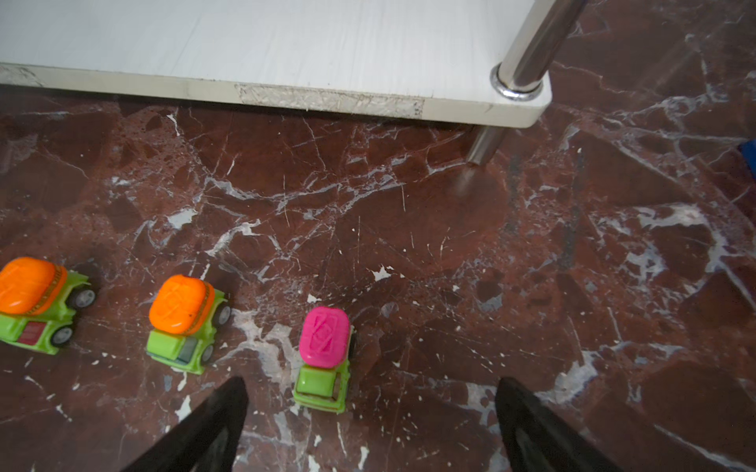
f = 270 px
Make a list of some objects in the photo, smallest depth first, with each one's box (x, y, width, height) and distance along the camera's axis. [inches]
green toy truck: [293, 307, 61, 107]; 5.5 in
green toy truck: [146, 275, 85, 100]; 5.7 in
white shelf: [0, 0, 551, 127]; 6.6 in

